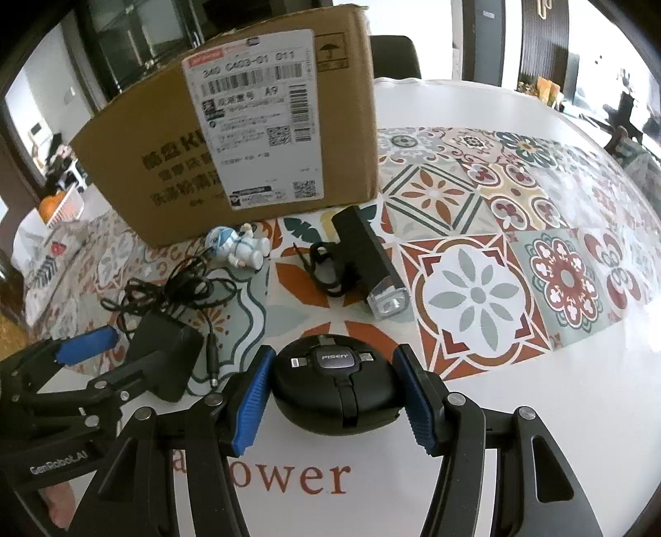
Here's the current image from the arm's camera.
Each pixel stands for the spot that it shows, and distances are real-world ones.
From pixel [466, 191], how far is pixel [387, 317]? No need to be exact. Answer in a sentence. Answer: Pixel [466, 191] and pixel [387, 317] sit about 6 inches from each other.
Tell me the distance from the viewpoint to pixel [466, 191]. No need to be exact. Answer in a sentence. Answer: The scene depth at pixel [466, 191] is 8 inches.
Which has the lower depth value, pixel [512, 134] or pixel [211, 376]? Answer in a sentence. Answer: Between pixel [512, 134] and pixel [211, 376], the lens is nearest to pixel [211, 376].
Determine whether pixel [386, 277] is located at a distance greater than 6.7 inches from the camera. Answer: No.
